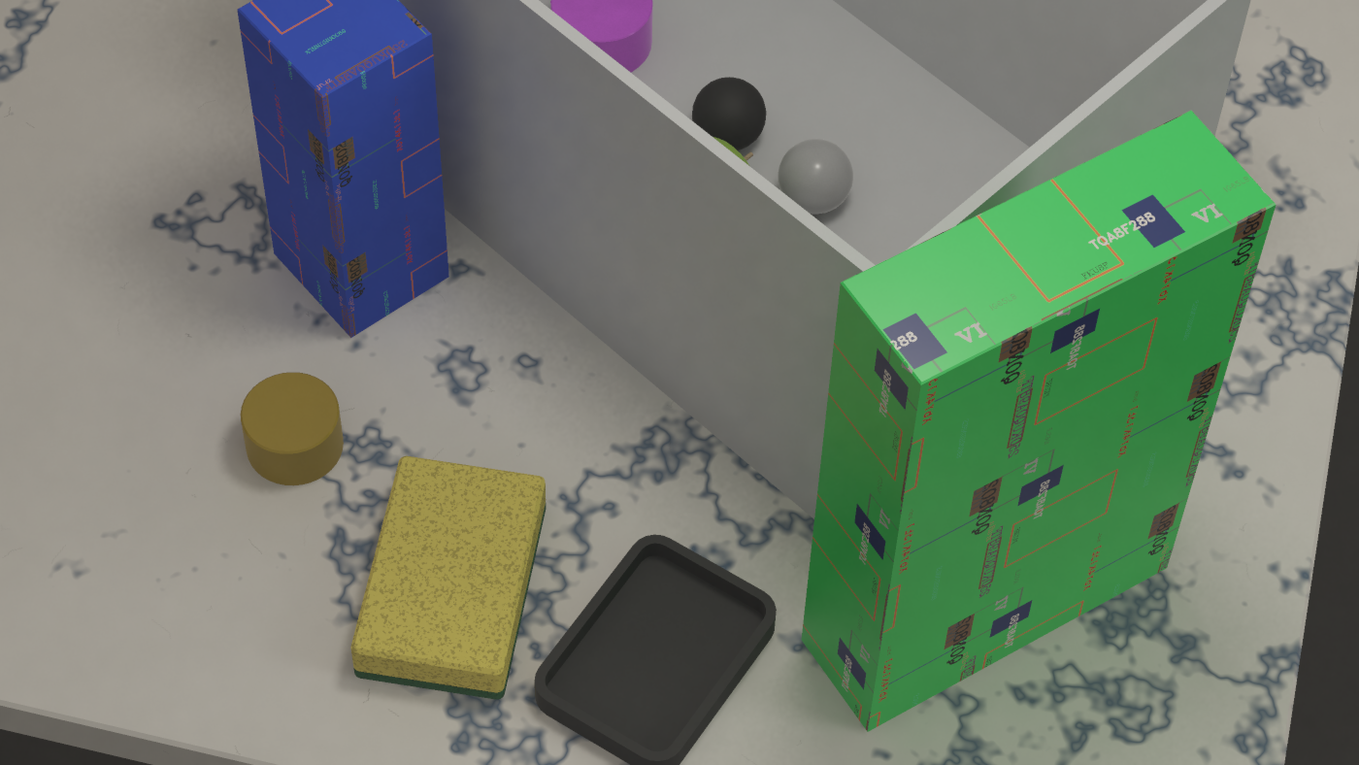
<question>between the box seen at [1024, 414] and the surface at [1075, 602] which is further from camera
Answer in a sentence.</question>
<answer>Seen from the camera, of the box seen at [1024, 414] and the surface at [1075, 602] the further one is the surface at [1075, 602].</answer>
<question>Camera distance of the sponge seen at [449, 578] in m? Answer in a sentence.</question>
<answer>The depth of the sponge seen at [449, 578] is 1.45m.</answer>
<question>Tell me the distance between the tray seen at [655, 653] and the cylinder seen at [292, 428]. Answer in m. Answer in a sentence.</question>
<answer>From the tray seen at [655, 653] to the cylinder seen at [292, 428] it is 0.21m.</answer>
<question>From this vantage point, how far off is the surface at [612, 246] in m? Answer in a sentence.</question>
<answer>The depth at the surface at [612, 246] is 1.49m.</answer>
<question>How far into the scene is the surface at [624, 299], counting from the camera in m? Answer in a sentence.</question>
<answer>The surface at [624, 299] sits 1.52m from the camera.</answer>
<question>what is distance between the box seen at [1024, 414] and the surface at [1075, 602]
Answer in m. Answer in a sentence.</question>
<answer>From the box seen at [1024, 414] to the surface at [1075, 602] it is 0.22m.</answer>
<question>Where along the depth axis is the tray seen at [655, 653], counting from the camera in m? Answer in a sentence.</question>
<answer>Looking through the camera, the tray seen at [655, 653] is about 1.46m away.</answer>
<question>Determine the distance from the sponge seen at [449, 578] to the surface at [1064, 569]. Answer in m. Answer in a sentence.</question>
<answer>The sponge seen at [449, 578] and the surface at [1064, 569] are 0.29m apart.</answer>
